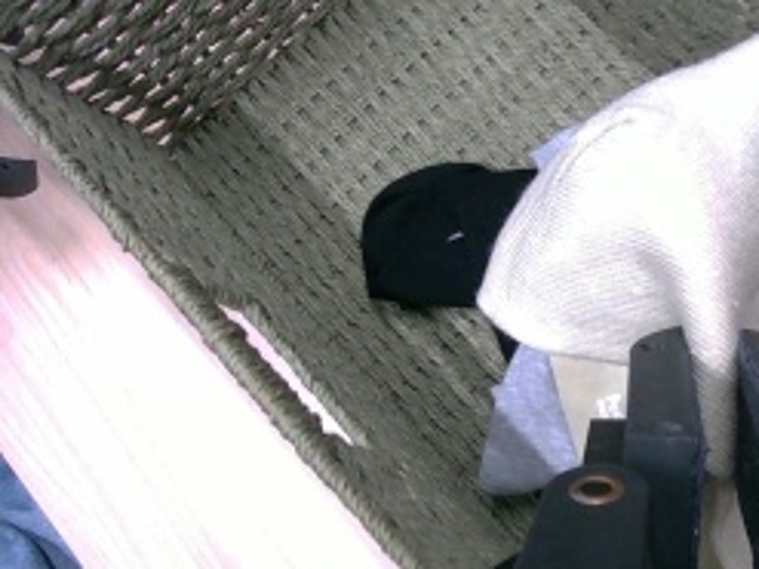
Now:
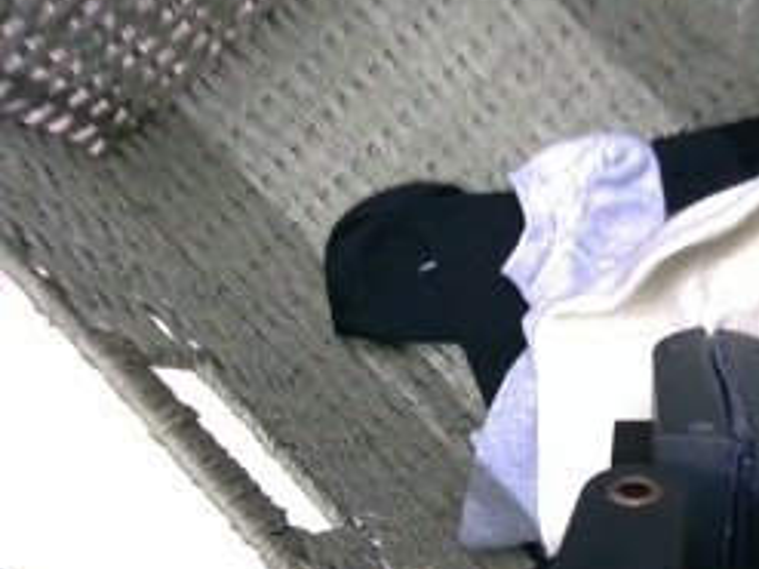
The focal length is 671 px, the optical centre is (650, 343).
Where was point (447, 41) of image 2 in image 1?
[477, 43]
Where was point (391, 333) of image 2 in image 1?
[421, 297]
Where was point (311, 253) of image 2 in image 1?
[349, 230]
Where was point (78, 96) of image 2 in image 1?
[154, 90]
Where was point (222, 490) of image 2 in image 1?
[266, 391]
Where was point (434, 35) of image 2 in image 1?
[466, 38]
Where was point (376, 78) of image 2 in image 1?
[413, 76]
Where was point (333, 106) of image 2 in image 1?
[374, 101]
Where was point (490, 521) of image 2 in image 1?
[508, 467]
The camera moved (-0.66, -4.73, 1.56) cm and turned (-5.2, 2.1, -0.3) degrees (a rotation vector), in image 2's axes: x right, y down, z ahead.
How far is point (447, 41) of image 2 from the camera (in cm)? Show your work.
Same point in image 1: (477, 43)
Lens distortion: small
With the camera's turn undone = (477, 43) rotated by (5.2, -2.1, 0.3) degrees = (443, -38)
Disparity in y = -38 - 41 = -79 px
Pixels from centre = -38 - 343 = -381 px
Depth = (focal length * move down - pixels from centre * move ahead) / disparity = (671 * (-4.73) - (-381) * 1.56) / (-79) = (-3173.83 - (-594.36)) / (-79) = -2579.47 / (-79) = 32.7 cm
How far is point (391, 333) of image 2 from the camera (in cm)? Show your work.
Same point in image 1: (421, 297)
Lens distortion: small
With the camera's turn undone = (421, 297) rotated by (5.2, -2.1, 0.3) degrees = (391, 233)
Disparity in y = 233 - 333 = -100 px
Pixels from centre = 233 - 343 = -110 px
Depth = (focal length * move down - pixels from centre * move ahead) / disparity = (671 * (-4.73) - (-110) * 1.56) / (-100) = (-3173.83 - (-171.6)) / (-100) = -3002.23 / (-100) = 30.0 cm
